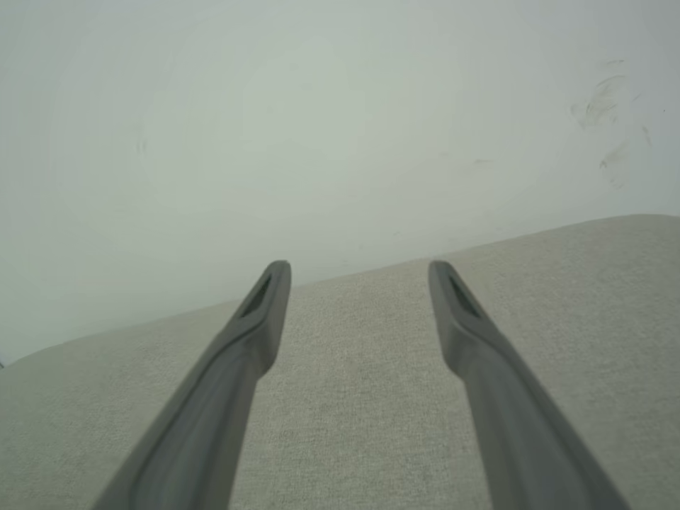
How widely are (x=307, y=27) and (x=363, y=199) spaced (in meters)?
0.270

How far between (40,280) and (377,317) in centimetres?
78.6

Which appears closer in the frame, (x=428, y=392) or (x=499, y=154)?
(x=428, y=392)

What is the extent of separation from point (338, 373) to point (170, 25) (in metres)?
0.559

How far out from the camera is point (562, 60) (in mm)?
476

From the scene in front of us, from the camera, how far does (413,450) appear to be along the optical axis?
0.229 meters

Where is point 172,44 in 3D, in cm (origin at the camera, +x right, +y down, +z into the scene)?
(-25.7, -32.3, 52.8)

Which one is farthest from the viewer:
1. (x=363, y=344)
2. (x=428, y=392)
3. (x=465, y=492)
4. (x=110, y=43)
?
(x=110, y=43)

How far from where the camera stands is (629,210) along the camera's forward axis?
1.828 feet

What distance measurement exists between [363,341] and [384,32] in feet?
1.430

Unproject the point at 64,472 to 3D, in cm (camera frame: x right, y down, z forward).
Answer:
(-24.8, 19.6, 31.0)

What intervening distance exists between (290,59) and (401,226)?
320mm

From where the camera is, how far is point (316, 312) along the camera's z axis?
0.414 meters

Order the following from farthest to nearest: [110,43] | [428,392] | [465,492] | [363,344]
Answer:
1. [110,43]
2. [363,344]
3. [428,392]
4. [465,492]

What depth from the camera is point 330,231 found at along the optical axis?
0.631 m

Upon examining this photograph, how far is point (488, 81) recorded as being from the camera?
50.0 cm

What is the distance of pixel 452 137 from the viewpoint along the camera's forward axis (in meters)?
0.539

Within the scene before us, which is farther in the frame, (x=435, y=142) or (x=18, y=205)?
(x=18, y=205)

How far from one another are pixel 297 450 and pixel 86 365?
0.394 m

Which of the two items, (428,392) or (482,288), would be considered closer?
(428,392)

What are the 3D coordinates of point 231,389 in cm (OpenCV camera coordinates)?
(-2.2, 2.7, 7.1)

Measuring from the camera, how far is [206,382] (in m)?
0.070

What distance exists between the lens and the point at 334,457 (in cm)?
24.1
